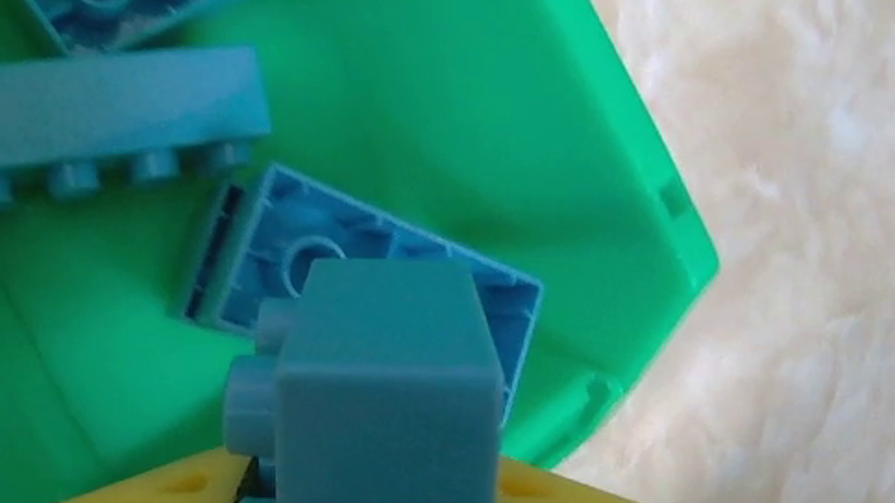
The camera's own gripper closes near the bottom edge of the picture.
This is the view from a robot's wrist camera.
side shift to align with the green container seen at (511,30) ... right by 2.8 cm
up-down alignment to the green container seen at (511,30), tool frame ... up by 4.5 cm
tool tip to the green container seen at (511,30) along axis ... 6.5 cm
